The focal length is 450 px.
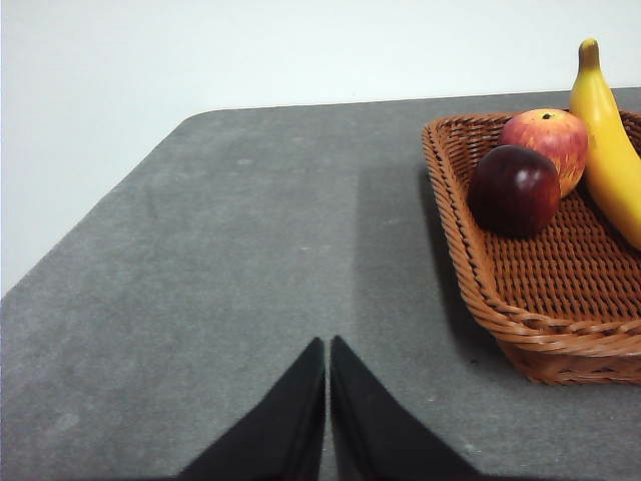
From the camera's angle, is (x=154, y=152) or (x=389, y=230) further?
(x=154, y=152)

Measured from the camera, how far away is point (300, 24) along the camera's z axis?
647 millimetres

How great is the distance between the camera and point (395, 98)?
0.696 m

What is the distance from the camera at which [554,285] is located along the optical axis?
0.978 ft

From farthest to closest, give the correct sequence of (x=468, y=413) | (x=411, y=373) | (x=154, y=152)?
(x=154, y=152) > (x=411, y=373) > (x=468, y=413)

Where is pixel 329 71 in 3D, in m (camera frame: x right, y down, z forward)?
(0.001, -0.252, 0.678)

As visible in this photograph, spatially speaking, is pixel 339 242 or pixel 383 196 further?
pixel 383 196

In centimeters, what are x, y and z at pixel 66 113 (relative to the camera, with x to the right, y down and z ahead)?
(-41.3, -20.2, 72.3)

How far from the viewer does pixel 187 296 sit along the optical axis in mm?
332

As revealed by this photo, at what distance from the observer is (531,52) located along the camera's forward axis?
0.655m

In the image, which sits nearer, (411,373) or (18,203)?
(411,373)

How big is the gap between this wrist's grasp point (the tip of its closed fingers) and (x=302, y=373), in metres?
0.024

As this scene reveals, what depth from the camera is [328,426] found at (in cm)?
23.5

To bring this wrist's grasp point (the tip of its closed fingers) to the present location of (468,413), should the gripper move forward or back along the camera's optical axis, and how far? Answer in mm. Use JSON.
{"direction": "forward", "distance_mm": 112}

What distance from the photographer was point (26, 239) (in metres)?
0.834

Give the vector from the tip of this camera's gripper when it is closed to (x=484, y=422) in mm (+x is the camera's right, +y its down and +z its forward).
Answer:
(78, 62, 108)

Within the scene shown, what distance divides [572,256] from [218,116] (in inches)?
22.02

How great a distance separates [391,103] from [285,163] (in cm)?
24.8

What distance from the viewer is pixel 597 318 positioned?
0.890 feet

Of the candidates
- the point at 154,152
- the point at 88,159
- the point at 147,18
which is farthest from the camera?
the point at 88,159

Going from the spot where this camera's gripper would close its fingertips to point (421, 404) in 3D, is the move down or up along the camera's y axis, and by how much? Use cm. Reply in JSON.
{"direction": "down", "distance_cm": 5.7}

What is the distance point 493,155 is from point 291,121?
38.5 cm

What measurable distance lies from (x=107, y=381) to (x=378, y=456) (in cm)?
24.8

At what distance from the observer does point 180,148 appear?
60.9 centimetres

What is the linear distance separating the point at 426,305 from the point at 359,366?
0.212m

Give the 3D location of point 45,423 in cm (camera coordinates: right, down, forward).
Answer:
(-15.4, 9.9, 24.9)

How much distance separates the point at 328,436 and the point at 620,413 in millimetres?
148
